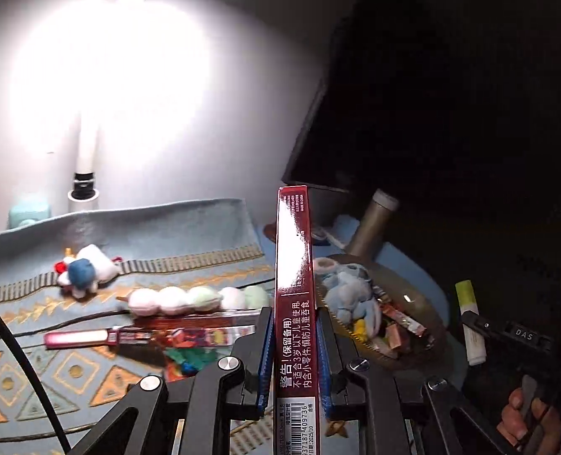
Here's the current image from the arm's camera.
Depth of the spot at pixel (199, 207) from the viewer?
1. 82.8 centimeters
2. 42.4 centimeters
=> 2
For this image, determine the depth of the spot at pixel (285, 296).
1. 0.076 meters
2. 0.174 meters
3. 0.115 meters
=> 3
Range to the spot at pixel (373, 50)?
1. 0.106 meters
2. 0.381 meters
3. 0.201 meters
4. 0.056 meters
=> 2
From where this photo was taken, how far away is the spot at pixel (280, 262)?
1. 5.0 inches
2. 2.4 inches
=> 1
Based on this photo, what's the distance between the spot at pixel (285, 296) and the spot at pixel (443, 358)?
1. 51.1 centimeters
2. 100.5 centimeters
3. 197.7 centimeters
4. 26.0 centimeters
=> 1
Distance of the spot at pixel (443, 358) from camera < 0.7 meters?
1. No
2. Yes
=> 2
